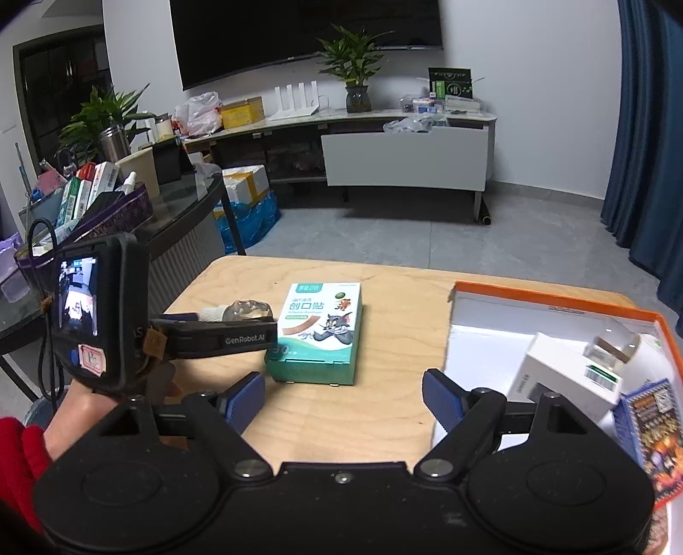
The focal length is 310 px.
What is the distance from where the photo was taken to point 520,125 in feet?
3.828

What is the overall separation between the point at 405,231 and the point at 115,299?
115.1 centimetres

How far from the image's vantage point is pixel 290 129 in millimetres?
1196

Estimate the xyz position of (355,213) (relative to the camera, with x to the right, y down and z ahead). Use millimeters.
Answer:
(55, -379, 1364)

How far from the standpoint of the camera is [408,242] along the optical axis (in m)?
1.134

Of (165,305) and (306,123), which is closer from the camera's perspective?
(165,305)

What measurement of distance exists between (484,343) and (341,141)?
996 millimetres

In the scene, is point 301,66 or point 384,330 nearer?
point 384,330

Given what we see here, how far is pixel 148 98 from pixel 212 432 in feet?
7.623

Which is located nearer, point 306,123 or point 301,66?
point 306,123

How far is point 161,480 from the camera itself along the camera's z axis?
1.82 inches

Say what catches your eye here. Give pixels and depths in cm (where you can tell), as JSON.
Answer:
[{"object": "white box", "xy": [563, 371], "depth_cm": 16.1}, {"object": "blue printed pack", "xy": [653, 427]}, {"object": "glass side table", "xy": [184, 209]}, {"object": "green plaster box", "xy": [320, 328], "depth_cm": 25.8}, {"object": "orange-rimmed tray", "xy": [555, 299], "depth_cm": 23.1}, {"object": "wooden table", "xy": [384, 299], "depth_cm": 32.6}]

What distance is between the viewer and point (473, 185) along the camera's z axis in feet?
3.356

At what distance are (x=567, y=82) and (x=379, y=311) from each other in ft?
5.046

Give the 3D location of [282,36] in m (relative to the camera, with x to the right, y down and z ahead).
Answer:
(-0.288, -1.256, 1.118)

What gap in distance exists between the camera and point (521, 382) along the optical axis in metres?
0.190

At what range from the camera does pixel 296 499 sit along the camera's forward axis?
4.8 centimetres

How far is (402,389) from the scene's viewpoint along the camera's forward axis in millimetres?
240
